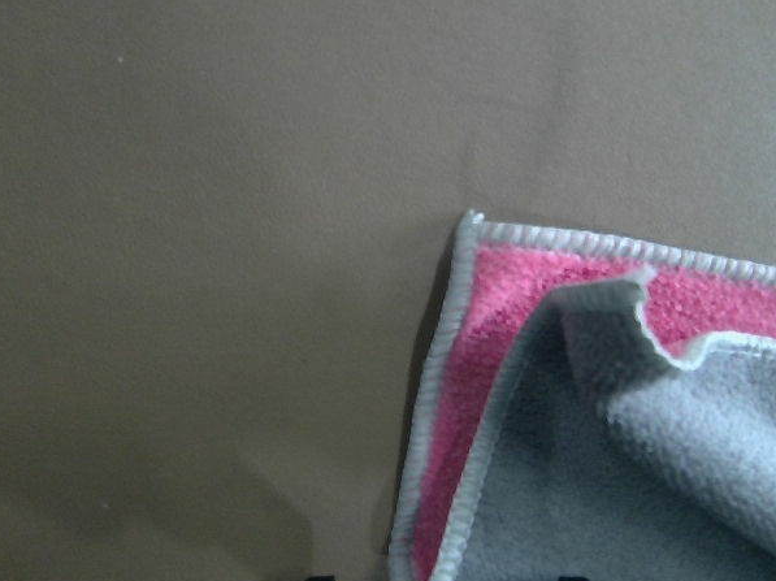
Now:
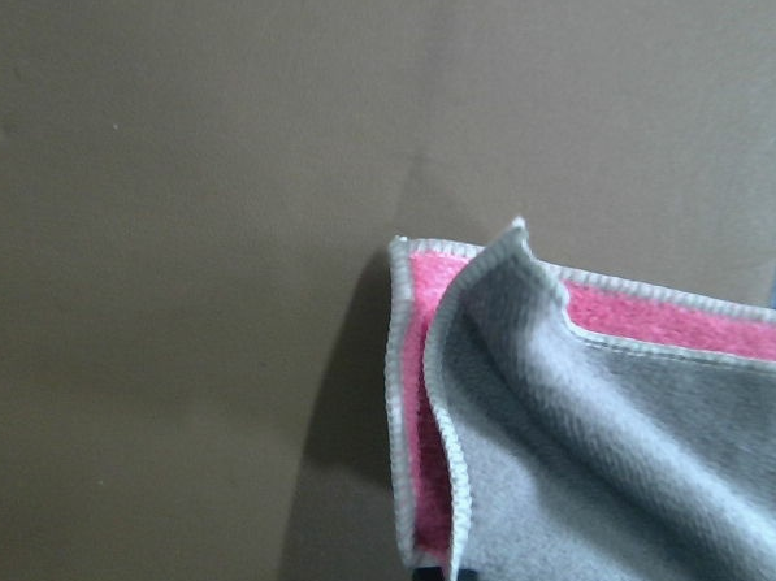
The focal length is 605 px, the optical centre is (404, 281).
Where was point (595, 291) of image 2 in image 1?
[723, 280]
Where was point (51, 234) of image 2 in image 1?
[41, 201]
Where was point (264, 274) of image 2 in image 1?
[306, 253]
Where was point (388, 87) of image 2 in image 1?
[464, 13]
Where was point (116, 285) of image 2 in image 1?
[122, 265]
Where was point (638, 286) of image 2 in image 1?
out of view
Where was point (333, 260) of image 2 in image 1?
[392, 236]
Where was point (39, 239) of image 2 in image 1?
[26, 207]
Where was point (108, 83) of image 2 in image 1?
[110, 8]
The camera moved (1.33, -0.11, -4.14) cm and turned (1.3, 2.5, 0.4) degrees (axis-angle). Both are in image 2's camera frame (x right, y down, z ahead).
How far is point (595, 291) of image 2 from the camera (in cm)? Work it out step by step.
Match in image 1: (723, 280)
Lens distortion: small
Without the rotation = (723, 280) rotated by (-1.3, -2.5, -0.4) degrees = (690, 292)
Shift in x = 690 - 595 = 95 px
Pixels from centre = 690 - 404 = 286 px
Depth = (focal length * move right - pixels from centre * move ahead) / shift = (605 * 1.33 - 286 * (-4.14)) / 95 = (804.65 - (-1184.04)) / 95 = 1988.69 / 95 = 20.9 cm
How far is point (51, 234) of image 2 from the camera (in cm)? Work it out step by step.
Match in image 1: (41, 201)
Lens distortion: small
Without the rotation = (41, 201) rotated by (-1.3, -2.5, -0.4) degrees = (5, 216)
Shift in x = 5 - 51 = -46 px
Pixels from centre = 5 - 404 = -399 px
Depth = (focal length * move right - pixels from centre * move ahead) / shift = (605 * 1.33 - (-399) * (-4.14)) / (-46) = (804.65 - 1651.86) / (-46) = -847.21 / (-46) = 18.4 cm
